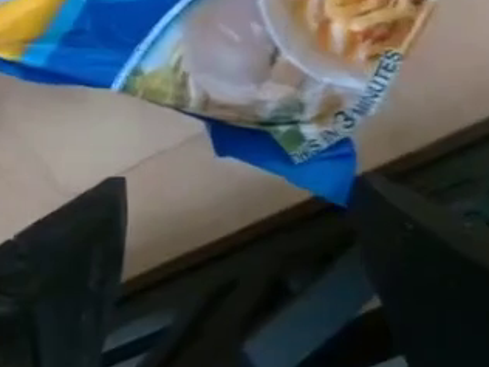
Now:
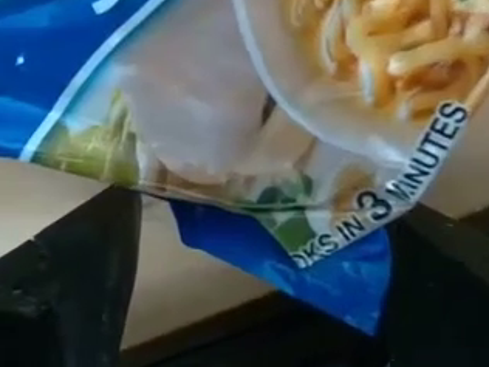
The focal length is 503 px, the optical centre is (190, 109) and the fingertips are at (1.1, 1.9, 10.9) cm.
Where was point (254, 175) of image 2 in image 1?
[265, 100]
